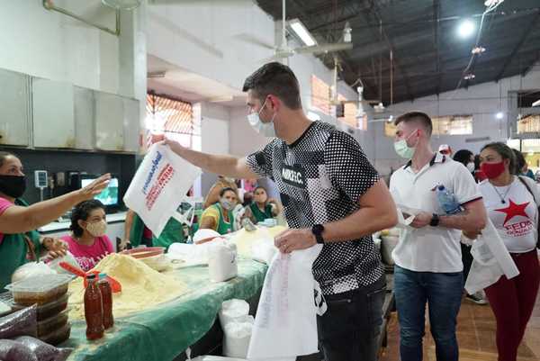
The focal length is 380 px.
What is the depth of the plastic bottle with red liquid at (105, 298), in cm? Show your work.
Edges: (103, 274), (109, 328)
Real span: about 19.4 cm
Span in the image = sqrt((109 - 103)^2 + (328 - 274)^2) = 54 px
Depth = focal length * real span / span in the image = 380 * 19.4 / 54 = 136.5 cm
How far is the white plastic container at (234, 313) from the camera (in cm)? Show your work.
Edges: (218, 317), (249, 304)
Real span: about 16.7 cm
Span in the image = sqrt((249 - 218)^2 + (317 - 304)^2) = 34 px
Depth = focal length * real span / span in the image = 380 * 16.7 / 34 = 186.6 cm
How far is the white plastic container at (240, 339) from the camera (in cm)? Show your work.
Edges: (247, 315), (241, 358)
Real span: about 21.7 cm
Span in the image = sqrt((247 - 241)^2 + (358 - 315)^2) = 43 px
Depth = focal length * real span / span in the image = 380 * 21.7 / 43 = 191.8 cm
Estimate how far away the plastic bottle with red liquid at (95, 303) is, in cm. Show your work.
Edges: (90, 273), (95, 340)
Real span: about 22.7 cm
Span in the image = sqrt((95 - 90)^2 + (340 - 273)^2) = 67 px
Depth = focal length * real span / span in the image = 380 * 22.7 / 67 = 128.7 cm
